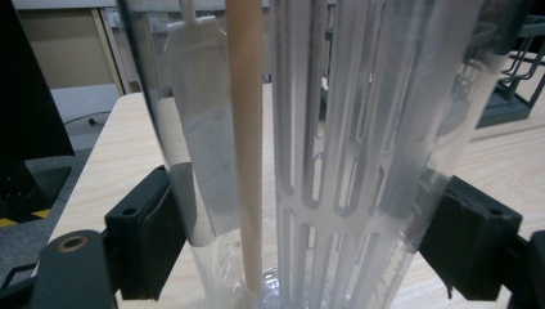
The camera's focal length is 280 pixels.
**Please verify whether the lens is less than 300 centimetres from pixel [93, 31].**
yes

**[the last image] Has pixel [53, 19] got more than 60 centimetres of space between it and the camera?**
yes

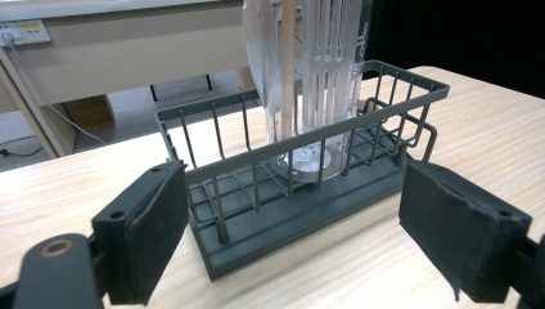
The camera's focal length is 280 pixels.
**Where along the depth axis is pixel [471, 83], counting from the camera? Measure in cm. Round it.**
roughly 50 centimetres

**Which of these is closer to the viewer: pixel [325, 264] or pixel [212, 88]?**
pixel [325, 264]

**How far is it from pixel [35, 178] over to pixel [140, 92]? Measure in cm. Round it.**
roughly 206 centimetres

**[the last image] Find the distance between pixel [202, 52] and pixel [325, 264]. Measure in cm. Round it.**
roughly 143 centimetres

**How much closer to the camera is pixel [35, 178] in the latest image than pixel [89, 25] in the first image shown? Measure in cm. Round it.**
95 centimetres

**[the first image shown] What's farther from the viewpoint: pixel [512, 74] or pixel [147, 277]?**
pixel [512, 74]

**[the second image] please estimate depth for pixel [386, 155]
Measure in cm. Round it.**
roughly 29 centimetres

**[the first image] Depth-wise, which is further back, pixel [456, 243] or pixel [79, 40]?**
pixel [79, 40]

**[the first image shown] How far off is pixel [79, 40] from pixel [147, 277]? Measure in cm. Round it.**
roughly 161 centimetres

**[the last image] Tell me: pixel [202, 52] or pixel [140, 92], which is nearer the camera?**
pixel [202, 52]

